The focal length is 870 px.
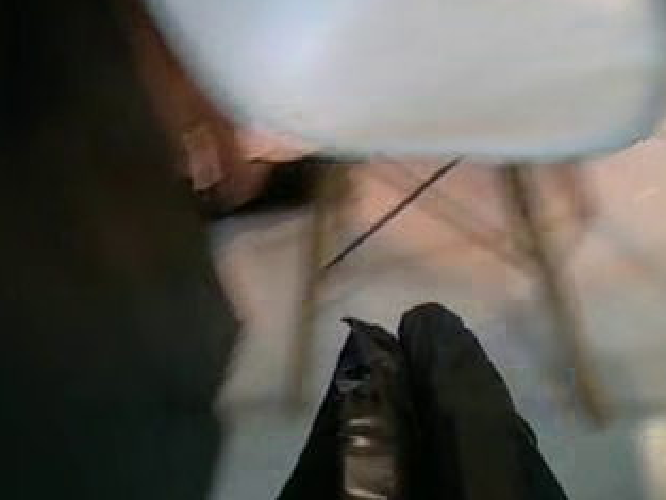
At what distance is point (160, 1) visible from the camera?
2.207 ft

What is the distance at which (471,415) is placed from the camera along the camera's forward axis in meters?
0.077

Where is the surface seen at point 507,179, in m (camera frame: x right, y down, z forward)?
(0.169, -0.067, 0.846)

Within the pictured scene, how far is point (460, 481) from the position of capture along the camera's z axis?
0.070 m

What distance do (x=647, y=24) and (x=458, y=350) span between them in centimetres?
81.6

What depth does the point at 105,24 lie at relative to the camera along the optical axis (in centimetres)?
82.1

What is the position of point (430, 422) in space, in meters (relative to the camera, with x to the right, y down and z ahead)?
(0.009, 0.016, 0.079)

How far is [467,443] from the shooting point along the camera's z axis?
0.074 m

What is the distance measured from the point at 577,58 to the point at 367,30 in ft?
0.684

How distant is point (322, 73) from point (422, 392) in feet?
2.522

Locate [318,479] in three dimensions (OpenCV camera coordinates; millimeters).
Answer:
(-1, 21, 77)

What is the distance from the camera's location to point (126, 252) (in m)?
0.828

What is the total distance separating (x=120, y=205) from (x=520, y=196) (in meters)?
0.383

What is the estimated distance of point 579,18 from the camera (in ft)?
2.754

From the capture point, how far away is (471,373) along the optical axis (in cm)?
8.3

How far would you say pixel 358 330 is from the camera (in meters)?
0.099
